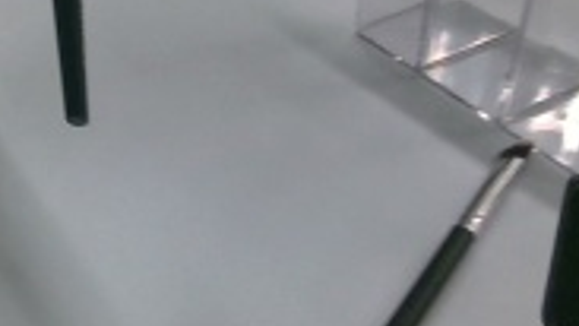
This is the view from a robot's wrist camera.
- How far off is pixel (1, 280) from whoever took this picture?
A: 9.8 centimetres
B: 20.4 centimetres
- B: 20.4 centimetres
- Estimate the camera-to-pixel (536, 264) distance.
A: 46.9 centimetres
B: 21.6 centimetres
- B: 21.6 centimetres
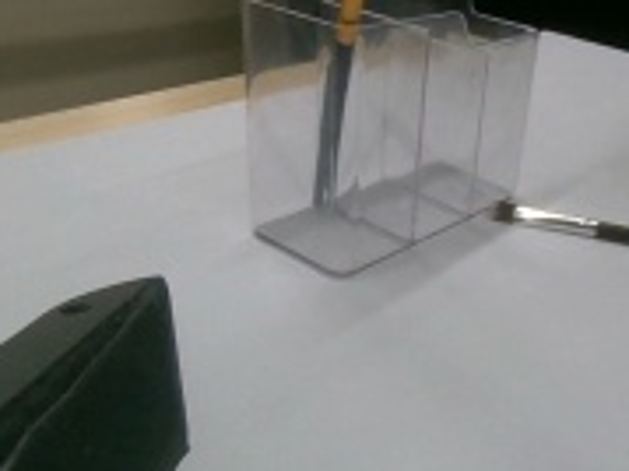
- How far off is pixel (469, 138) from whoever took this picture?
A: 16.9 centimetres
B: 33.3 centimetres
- B: 33.3 centimetres
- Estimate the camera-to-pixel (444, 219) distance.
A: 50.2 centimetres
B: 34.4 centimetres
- B: 34.4 centimetres
